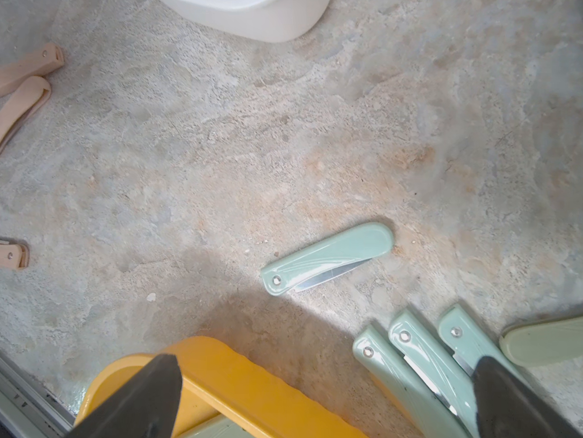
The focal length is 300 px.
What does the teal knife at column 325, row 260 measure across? 2.7 cm.
